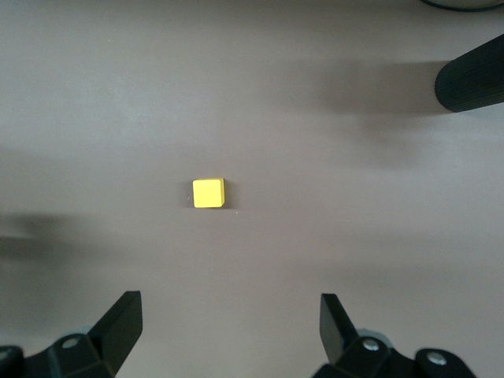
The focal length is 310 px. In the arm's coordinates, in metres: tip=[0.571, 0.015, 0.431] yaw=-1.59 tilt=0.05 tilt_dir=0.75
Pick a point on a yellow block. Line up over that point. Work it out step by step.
Yellow block: pixel (207, 189)
Going straight down, the gripper lands at: (254, 203)
Gap right in the picture ≈ -0.082 m
Gap up in the picture ≈ 0.032 m
Picture right, in the arm's axes = (cos(yaw), sin(yaw)) = (cos(-1.59), sin(-1.59)) = (-0.019, -1.000)
Picture up, in the arm's axes = (-sin(yaw), cos(yaw)) = (1.000, -0.019)
Move = gap right × picture right + gap up × picture up = -0.082 × (-0.019, -1.000) + 0.032 × (1.000, -0.019) = (0.034, 0.081) m
Target = tip + move = (0.571, 0.015) + (0.034, 0.081) = (0.605, 0.096) m
Length of the move = √(0.034² + 0.081²) = 0.088 m
Lined up already (within 0.02 m)? 0.088 ≥ 0.02, so no
